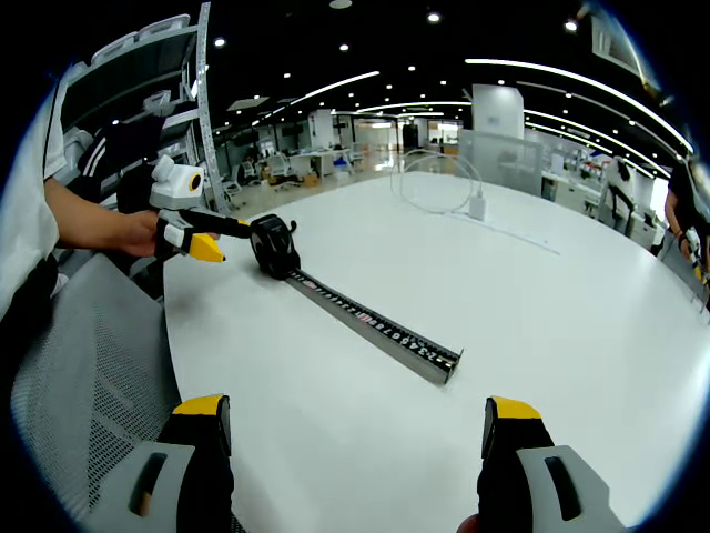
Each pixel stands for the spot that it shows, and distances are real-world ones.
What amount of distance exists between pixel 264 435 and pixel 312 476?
0.165 feet

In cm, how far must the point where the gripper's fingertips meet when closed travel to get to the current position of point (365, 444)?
5.4

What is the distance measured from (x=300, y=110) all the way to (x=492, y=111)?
4.541 meters

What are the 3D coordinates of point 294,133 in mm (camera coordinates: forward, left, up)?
(4853, 1586, 3712)

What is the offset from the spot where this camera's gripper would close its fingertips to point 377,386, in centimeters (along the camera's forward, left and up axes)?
(5.2, -1.2, -2.3)

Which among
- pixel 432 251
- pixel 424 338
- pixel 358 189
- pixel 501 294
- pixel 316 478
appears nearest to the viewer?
pixel 316 478

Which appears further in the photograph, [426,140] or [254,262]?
[426,140]

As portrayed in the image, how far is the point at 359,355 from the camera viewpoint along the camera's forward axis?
20.6cm

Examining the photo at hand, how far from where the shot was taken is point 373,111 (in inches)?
188.90

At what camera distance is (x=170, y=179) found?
8.41 inches

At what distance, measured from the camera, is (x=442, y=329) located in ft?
0.728

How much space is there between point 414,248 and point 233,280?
0.955 feet

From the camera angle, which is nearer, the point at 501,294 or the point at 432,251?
the point at 501,294

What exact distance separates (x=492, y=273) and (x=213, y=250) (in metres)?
0.348

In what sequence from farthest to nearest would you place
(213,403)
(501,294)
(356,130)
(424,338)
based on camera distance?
1. (356,130)
2. (501,294)
3. (424,338)
4. (213,403)

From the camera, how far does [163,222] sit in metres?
0.212

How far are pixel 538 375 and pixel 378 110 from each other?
6.439m

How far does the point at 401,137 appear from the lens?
4981 mm

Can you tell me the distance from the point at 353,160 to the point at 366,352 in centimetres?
518.2

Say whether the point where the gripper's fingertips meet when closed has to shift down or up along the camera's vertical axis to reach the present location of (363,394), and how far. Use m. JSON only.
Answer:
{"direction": "down", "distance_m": 0.027}

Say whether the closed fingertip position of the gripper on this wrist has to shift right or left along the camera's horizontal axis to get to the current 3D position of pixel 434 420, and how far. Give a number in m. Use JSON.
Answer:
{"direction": "right", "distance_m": 0.053}

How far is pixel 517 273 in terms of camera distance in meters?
0.287

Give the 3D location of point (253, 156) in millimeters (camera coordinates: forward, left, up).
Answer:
(4577, 2475, 2999)

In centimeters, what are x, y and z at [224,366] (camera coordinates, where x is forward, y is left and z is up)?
(20.0, 13.5, -8.5)

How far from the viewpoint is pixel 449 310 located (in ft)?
0.796

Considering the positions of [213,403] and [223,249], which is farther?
[223,249]

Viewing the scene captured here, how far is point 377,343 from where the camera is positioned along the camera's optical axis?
0.698 ft
